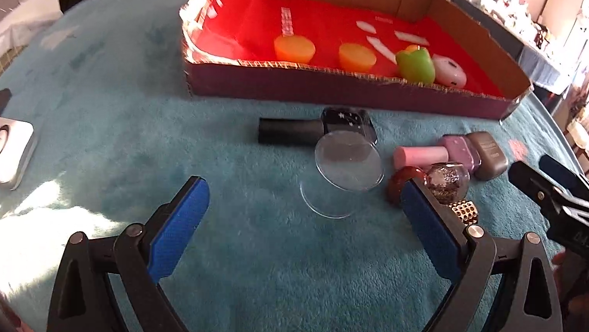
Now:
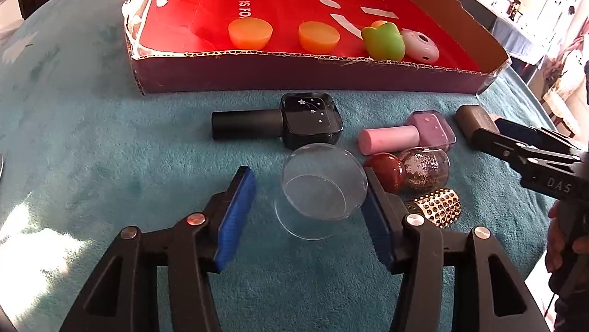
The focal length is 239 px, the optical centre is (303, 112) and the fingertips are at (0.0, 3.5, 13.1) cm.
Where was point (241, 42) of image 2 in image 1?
[287, 57]
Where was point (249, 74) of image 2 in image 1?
[292, 87]
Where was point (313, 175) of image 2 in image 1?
[347, 181]
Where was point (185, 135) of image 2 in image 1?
[229, 135]
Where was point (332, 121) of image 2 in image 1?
[368, 135]
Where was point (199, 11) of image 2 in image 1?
[245, 24]
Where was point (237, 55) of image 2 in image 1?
[285, 68]
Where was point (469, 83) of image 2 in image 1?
[493, 109]
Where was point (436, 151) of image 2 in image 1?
[458, 165]
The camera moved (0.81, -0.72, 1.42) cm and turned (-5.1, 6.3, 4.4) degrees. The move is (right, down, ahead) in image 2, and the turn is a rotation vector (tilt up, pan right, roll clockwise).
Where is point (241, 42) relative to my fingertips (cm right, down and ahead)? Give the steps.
Match in image 1: (287, 57)
Lens distortion: too large to triangulate
Estimated depth ≈ 17.8 cm
Right of the camera ≈ -4.9 cm
Down from the camera ≈ -5.4 cm
From the fingertips = (right, down, depth) − fingertips = (-4.9, -5.4, 17.8) − (0.0, 3.5, 13.1) = (-4.9, -8.9, 4.7) cm
Between the fingers? no
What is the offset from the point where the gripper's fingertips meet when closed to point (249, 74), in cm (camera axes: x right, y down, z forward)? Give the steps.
Match in image 1: (292, 87)
Lens distortion: too large to triangulate
Estimated depth ≈ 14.6 cm
Right of the camera = (x − centre x) × depth ÷ focal length = (249 − 303) × 14.6 ÷ 239 = -3.3 cm
Down from the camera = (y − centre y) × depth ÷ focal length = (74 − 112) × 14.6 ÷ 239 = -2.3 cm
From the fingertips = (right, down, depth) − fingertips = (-3.3, -2.3, 14.6) − (0.0, 3.5, 13.1) = (-3.3, -5.8, 1.5) cm
Between the fingers? no
